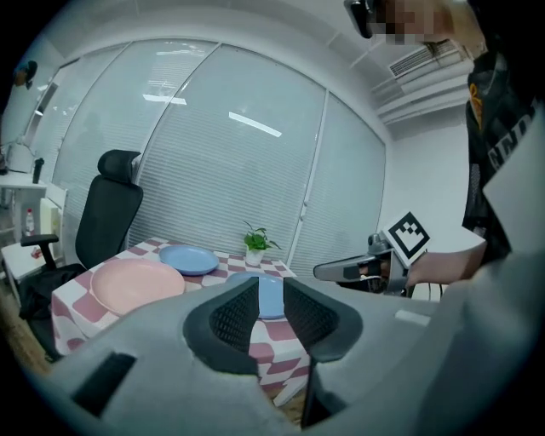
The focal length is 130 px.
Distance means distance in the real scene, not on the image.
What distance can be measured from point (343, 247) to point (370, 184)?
29.95 inches

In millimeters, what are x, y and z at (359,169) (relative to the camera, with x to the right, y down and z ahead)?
(877, -473, 1112)

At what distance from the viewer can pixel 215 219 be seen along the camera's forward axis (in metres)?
0.725

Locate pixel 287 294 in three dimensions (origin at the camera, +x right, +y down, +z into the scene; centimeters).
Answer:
(1.3, 6.9, 10.2)

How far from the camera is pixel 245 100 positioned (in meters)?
0.700

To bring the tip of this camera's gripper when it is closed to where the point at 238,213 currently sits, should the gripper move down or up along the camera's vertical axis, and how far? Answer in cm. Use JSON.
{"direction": "up", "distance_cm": 6.9}

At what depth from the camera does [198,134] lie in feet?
2.089

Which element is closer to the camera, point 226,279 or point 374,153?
point 226,279

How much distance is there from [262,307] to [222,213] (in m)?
0.561

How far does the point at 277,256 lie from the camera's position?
2.866ft

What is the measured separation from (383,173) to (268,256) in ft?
5.692

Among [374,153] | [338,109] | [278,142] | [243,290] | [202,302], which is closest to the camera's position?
[202,302]

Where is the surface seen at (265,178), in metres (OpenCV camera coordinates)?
(-0.048, -0.240, 0.804)

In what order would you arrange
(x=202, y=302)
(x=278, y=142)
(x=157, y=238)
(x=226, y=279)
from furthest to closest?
(x=278, y=142), (x=157, y=238), (x=226, y=279), (x=202, y=302)

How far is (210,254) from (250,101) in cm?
99.9

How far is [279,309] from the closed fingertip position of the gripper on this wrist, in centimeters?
34.3

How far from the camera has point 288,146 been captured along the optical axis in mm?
837

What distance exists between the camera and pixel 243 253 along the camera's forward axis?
794 mm

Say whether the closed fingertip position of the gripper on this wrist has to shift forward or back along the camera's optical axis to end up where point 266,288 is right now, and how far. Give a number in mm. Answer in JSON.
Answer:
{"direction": "forward", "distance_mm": 351}

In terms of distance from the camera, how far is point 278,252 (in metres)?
0.873

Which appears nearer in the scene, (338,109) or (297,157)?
(297,157)

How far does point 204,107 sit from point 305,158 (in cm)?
77.6

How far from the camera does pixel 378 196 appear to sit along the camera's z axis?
1.267m

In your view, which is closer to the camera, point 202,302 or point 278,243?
point 202,302

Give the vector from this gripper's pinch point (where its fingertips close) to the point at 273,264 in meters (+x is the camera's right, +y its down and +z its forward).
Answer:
(-0.002, 0.243, 0.643)

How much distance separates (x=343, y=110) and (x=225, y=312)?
1682 mm

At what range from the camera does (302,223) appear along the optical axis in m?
0.904
